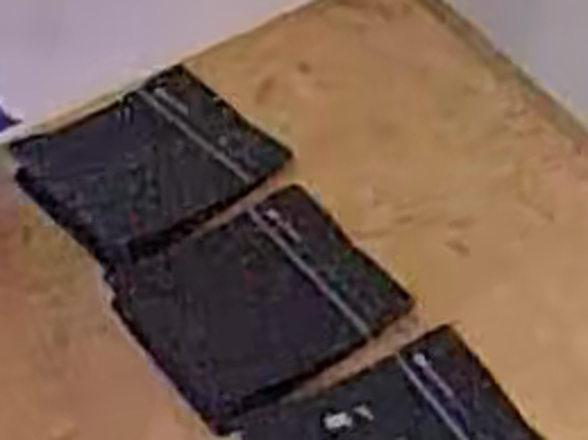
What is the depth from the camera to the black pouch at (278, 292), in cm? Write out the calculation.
Opposite edges: (155, 365), (354, 242)
Actual size across the view ≈ 14.5 cm
Apparent size = √((354 - 155)² + (365 - 242)²) = 234 px
Focal length ≈ 1440 px
Distance from the camera = focal length × actual size / apparent size = 1440 × 14.5 / 234 = 89.2 cm
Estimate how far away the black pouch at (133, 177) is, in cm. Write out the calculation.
Opposite edges: (52, 219), (253, 124)
Actual size across the view ≈ 14.9 cm
Apparent size = √((253 - 52)² + (219 - 124)²) = 222 px
Distance from the camera = focal length × actual size / apparent size = 1440 × 14.9 / 222 = 96.6 cm
